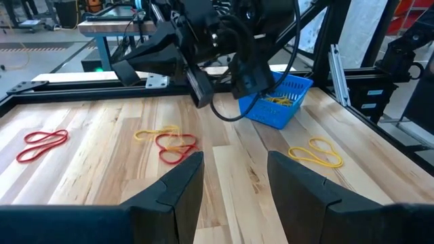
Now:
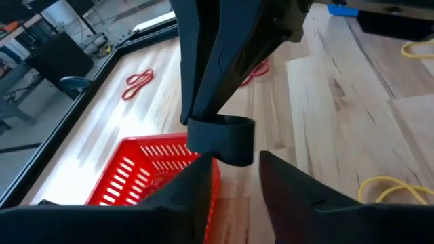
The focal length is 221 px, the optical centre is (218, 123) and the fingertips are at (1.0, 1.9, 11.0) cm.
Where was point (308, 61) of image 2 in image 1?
[229, 149]
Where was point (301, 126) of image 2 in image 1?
[231, 205]
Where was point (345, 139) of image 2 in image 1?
[264, 216]
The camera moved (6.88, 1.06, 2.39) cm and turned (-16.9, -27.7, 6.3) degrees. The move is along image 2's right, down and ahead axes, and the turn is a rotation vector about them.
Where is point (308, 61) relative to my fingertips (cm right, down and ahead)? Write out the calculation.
Same point in image 1: (229, 149)
Lens distortion: small
Corrected for the turn = (229, 149) rotated by (16.9, 27.7, -6.3) degrees = (349, 72)
Parallax in x = 349 - 308 = 41 px
Pixels from centre = 349 - 218 = 131 px
Depth = (focal length * move right - pixels from centre * move ahead) / parallax = (221 * 6.88 - 131 * 2.39) / 41 = (1520.48 - 313.09) / 41 = 1207.39 / 41 = 29.4 cm
Right of the camera ≈ 12.1 cm
Down from the camera ≈ -8.4 cm
From the fingertips = (right, down, depth) - fingertips = (12.1, -8.4, 29.4) - (1.0, 1.9, 11.0) = (11.1, -10.3, 18.4) cm
Would closing now pinch that exact spot? no
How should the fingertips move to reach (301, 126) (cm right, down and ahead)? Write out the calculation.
Same point in image 1: (231, 205)
Lens distortion: small
Corrected for the turn = (231, 205) rotated by (16.9, 27.7, -6.3) degrees = (353, 134)
Parallax in x = 353 - 301 = 52 px
Pixels from centre = 353 - 218 = 135 px
Depth = (focal length * move right - pixels from centre * move ahead) / parallax = (221 * 6.88 - 135 * 2.39) / 52 = (1520.48 - 322.65) / 52 = 1197.83 / 52 = 23.0 cm
Right of the camera = (x - centre x) * depth / focal length = (301 - 218) * 23.0 / 221 = 8.6 cm
Down from the camera = (y - centre y) * depth / focal length = (126 - 123) * 23.0 / 221 = 0.3 cm
From the fingertips = (right, down, depth) - fingertips = (8.6, 0.3, 23.0) - (1.0, 1.9, 11.0) = (7.6, -1.6, 12.0) cm
Would closing now pinch that exact spot? no
